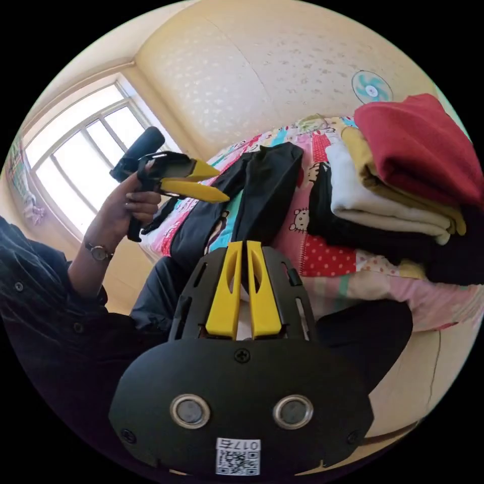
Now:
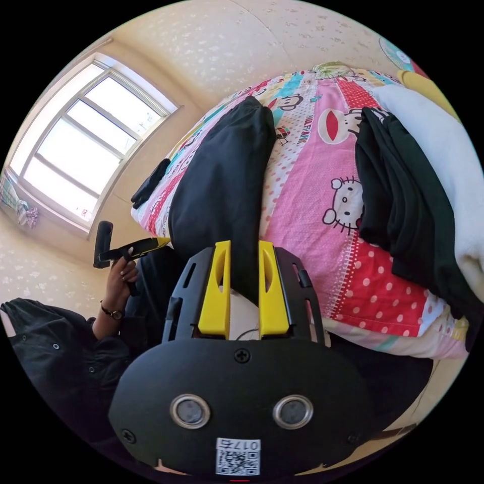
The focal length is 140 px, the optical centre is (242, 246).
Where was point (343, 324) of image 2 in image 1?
[307, 278]
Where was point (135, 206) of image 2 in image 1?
[144, 232]
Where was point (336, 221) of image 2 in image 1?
[295, 228]
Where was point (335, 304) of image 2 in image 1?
[299, 266]
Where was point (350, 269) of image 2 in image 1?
[303, 248]
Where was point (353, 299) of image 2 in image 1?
[308, 262]
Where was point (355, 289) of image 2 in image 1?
[308, 256]
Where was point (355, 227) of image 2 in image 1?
[305, 230]
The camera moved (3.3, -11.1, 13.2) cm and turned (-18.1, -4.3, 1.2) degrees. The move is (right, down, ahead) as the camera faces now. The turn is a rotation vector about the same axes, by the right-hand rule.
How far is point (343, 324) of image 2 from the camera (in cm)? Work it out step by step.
Same point in image 1: (307, 278)
Lens distortion: too large to triangulate
Depth ≈ 12.0 cm
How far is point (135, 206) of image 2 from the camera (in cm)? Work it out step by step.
Same point in image 1: (144, 232)
Lens distortion: too large to triangulate
Depth ≈ 74.2 cm
